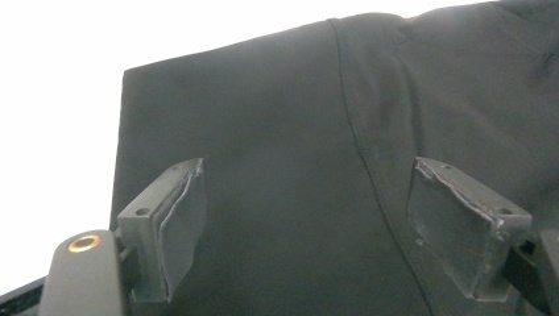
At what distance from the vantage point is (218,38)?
18.8 centimetres

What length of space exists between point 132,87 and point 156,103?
0.057 ft

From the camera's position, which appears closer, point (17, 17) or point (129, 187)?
point (129, 187)

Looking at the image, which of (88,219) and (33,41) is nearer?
(88,219)

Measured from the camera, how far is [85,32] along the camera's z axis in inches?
6.92

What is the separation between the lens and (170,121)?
0.157m

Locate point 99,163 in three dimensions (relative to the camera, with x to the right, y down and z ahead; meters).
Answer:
(-0.087, 0.003, 0.138)

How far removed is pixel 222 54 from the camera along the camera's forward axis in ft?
0.590

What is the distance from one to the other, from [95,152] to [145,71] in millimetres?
57

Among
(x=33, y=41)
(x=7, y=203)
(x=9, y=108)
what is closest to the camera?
(x=7, y=203)

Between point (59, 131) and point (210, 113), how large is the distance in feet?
0.245

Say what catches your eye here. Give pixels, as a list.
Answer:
- flat cloth [284, 171]

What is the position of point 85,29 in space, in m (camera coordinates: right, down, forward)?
(-0.121, -0.080, 0.177)

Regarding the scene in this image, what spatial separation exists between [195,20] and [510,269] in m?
0.207

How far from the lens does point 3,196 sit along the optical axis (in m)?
0.124

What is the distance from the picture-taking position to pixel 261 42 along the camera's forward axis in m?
0.187

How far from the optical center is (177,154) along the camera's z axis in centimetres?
14.5

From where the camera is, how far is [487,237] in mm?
64
